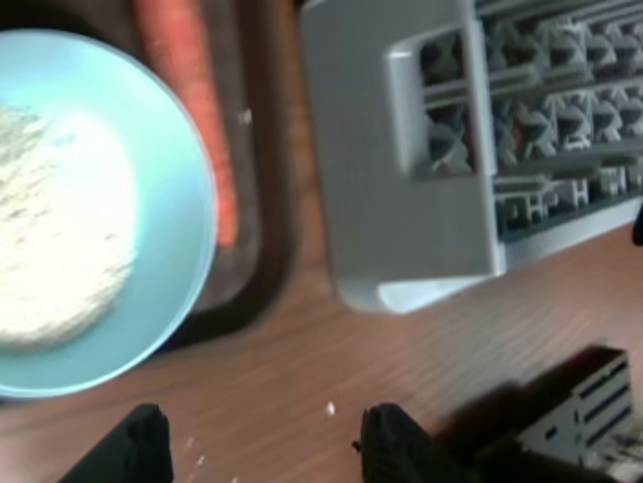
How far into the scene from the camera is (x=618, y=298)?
567 mm

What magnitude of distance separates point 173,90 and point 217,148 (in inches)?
1.23

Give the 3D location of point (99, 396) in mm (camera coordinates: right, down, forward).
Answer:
(-95, 66, 245)

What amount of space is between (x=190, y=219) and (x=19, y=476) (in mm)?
122

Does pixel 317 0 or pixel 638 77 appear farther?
pixel 638 77

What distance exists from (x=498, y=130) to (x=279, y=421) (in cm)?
24.2

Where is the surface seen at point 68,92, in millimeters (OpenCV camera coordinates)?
(-94, -56, 210)

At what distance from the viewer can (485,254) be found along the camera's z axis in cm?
26.5

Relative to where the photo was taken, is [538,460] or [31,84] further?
[538,460]

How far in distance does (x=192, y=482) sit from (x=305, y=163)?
0.558ft

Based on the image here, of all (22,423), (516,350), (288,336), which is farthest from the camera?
(516,350)

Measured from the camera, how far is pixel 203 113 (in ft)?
0.82

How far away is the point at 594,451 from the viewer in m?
0.50

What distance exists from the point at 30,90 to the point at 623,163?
380 millimetres

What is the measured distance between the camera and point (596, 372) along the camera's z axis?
0.50m

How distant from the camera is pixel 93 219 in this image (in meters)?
0.23

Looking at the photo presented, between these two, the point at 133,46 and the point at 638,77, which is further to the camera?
the point at 638,77

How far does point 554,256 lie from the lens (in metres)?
0.49

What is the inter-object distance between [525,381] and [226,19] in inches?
13.65

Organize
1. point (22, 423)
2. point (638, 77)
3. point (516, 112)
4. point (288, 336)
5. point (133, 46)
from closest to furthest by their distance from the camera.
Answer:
1. point (22, 423)
2. point (133, 46)
3. point (288, 336)
4. point (516, 112)
5. point (638, 77)

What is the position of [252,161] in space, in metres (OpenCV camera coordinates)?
(-0.035, -0.040, 0.293)

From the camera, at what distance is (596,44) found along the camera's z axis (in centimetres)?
48.6

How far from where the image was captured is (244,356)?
0.970 feet
